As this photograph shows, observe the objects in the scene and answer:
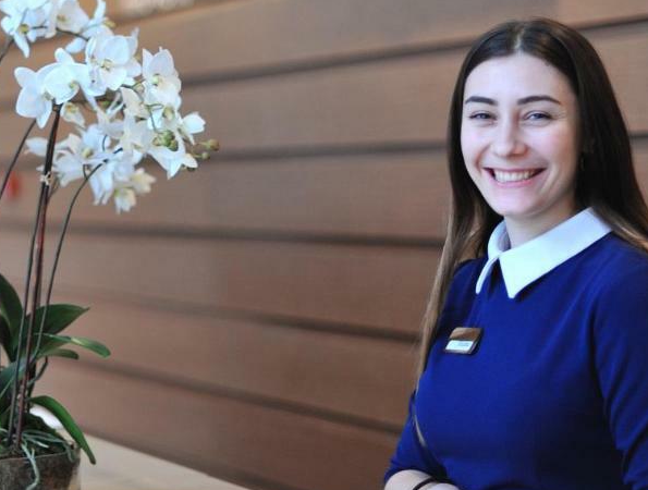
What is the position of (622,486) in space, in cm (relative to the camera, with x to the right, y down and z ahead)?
(33, 27, 178)

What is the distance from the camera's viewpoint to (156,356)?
5021 mm

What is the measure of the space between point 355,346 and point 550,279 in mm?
2205

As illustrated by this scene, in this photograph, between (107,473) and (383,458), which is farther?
(383,458)

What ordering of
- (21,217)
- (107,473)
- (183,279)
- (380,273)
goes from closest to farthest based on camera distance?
(107,473) → (380,273) → (183,279) → (21,217)

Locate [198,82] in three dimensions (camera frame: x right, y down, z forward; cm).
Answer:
(-37, -49, 468)

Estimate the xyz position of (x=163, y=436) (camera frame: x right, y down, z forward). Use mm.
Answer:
(-507, 604, 4998)

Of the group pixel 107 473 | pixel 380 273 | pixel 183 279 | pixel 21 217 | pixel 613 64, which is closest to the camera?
pixel 107 473

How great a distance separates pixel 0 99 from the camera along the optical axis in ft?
19.7

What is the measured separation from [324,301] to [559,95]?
7.68ft

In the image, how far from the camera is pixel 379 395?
3914 mm

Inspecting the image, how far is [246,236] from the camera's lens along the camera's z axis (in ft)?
14.7

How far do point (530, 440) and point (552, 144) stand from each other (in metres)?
0.33

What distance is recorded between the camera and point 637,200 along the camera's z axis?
182cm

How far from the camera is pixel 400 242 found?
151 inches

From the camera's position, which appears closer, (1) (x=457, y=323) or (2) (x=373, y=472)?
(1) (x=457, y=323)

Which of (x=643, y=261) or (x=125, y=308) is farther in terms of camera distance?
(x=125, y=308)

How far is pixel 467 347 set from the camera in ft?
6.10

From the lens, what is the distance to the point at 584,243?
5.91 feet

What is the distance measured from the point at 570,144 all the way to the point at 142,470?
89 centimetres

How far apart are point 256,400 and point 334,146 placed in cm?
83

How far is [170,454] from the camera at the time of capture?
4938 millimetres

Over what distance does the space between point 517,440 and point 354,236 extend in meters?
2.24
